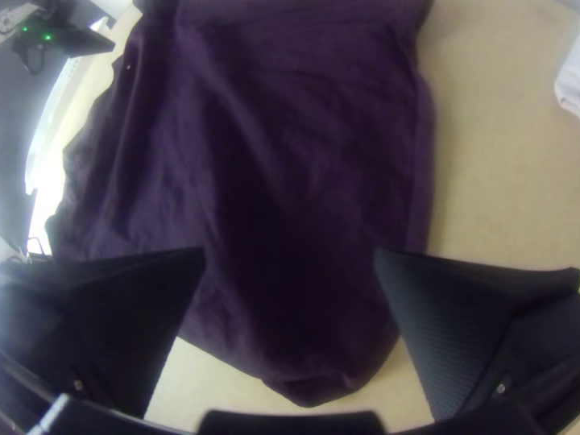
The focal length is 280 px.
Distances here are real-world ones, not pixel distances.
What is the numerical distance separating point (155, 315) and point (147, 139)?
28.1 centimetres

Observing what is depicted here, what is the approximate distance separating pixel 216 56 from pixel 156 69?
0.11 metres

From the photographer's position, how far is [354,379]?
175 millimetres

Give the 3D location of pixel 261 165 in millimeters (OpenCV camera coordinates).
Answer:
(-23, -42, 221)

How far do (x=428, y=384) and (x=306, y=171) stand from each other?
0.554 ft

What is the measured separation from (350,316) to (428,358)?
11.6 centimetres

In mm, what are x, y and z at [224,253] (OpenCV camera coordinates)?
(-49, 27, 202)

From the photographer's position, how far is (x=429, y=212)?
0.18m

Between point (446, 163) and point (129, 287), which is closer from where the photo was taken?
point (129, 287)

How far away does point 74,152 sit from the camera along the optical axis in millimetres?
361

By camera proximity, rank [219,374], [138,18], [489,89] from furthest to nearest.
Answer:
1. [138,18]
2. [219,374]
3. [489,89]

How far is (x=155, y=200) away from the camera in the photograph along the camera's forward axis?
0.27 m

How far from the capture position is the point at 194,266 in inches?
3.86

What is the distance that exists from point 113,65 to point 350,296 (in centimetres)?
52.4

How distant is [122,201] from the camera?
293mm

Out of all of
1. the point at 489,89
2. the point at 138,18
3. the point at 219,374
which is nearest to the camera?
the point at 489,89

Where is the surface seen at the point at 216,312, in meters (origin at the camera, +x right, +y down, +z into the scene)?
(-0.058, 0.078, 0.208)

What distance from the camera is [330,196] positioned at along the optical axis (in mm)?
201

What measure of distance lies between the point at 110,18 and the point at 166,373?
0.85 metres

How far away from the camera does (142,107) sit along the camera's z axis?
301mm

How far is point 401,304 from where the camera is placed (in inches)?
3.52

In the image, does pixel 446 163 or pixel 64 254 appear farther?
pixel 64 254

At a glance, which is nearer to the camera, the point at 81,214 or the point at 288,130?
the point at 288,130
